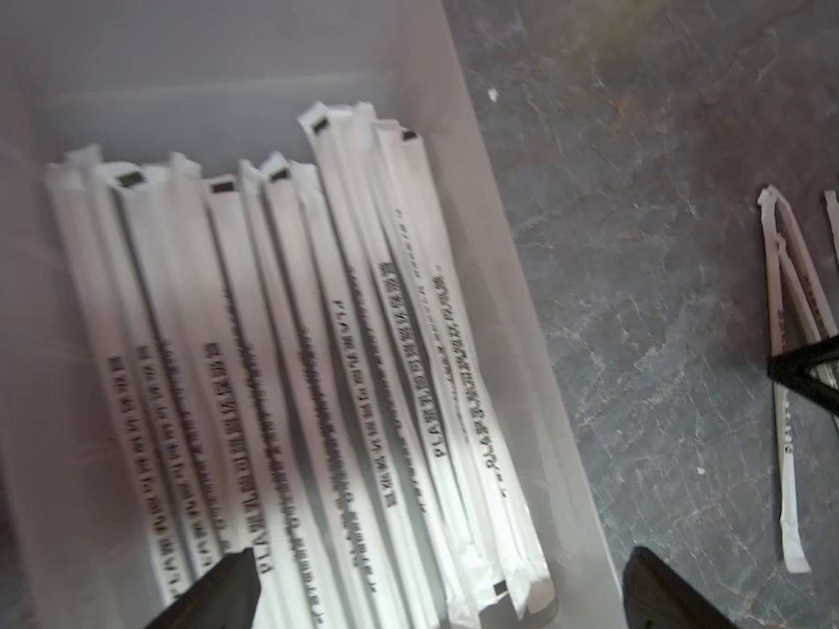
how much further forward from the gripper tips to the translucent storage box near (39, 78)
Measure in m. 0.126 m.
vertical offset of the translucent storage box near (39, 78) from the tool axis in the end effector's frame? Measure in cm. 10.7 cm up.
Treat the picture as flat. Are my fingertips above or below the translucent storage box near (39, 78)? Below.
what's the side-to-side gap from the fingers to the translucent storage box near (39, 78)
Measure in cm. 16.2 cm left.
